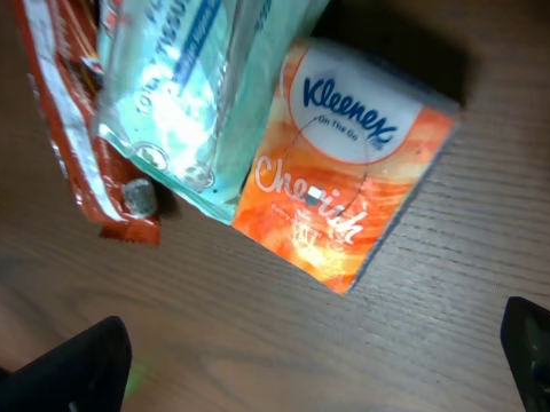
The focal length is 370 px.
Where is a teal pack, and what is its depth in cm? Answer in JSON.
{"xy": [197, 55], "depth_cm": 10.2}
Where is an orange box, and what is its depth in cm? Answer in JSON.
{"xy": [358, 132], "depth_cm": 10.3}
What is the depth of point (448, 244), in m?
0.140
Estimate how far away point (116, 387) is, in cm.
9.0
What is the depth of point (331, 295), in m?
0.174
